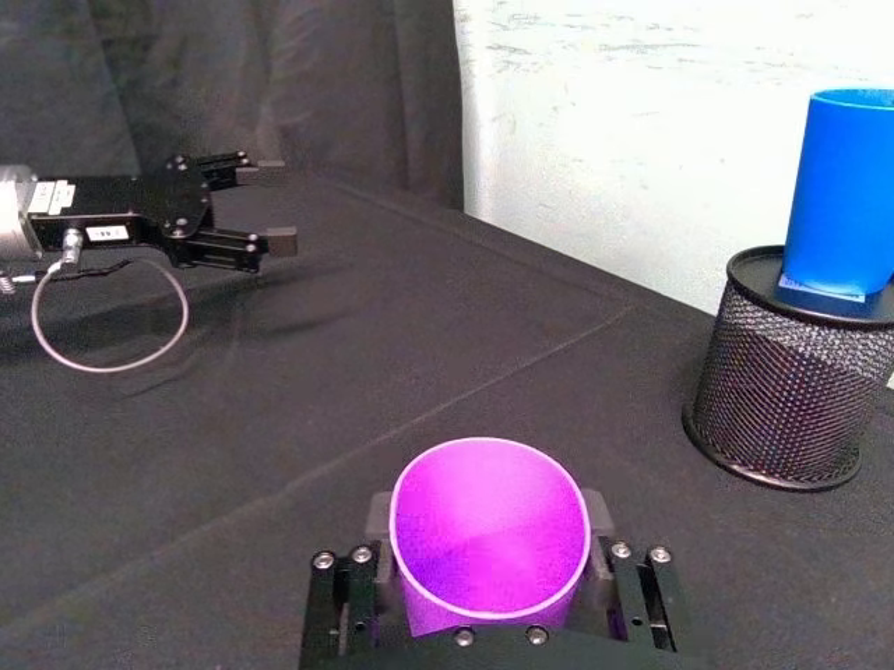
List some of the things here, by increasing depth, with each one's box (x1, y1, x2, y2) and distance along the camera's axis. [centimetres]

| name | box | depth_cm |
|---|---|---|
| blue cup | [784, 89, 894, 295] | 24.1 |
| black mesh pen holder | [683, 246, 894, 491] | 25.0 |

